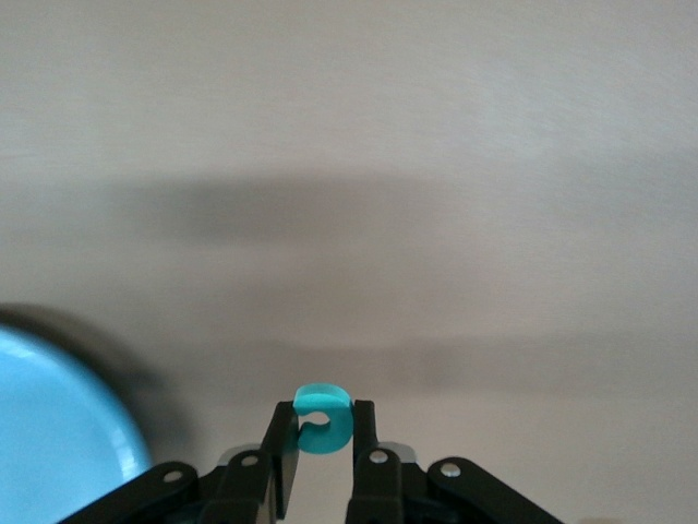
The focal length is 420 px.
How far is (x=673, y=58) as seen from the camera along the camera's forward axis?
177mm

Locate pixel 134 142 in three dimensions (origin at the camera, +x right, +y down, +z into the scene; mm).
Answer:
(-103, -59, 199)

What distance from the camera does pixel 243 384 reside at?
0.226 m

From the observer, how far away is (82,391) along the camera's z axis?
8.19 inches

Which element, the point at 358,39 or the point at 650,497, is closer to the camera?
the point at 358,39

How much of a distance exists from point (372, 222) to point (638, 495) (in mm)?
207

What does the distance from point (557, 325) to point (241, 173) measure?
0.171m

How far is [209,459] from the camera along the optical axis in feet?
0.781

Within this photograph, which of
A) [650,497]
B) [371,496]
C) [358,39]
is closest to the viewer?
[371,496]

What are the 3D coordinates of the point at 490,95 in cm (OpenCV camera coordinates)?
(6.1, -7.5, 18.5)

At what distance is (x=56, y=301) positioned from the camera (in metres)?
0.221

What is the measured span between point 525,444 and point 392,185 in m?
0.154

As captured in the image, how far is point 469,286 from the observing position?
0.675 ft

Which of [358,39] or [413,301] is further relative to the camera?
[413,301]

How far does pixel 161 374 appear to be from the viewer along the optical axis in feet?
0.746

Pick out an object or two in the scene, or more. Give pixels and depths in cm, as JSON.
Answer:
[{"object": "blue plate", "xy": [49, 436], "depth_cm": 23.5}]

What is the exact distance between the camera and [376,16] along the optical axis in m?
0.180

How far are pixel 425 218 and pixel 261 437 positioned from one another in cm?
14.8
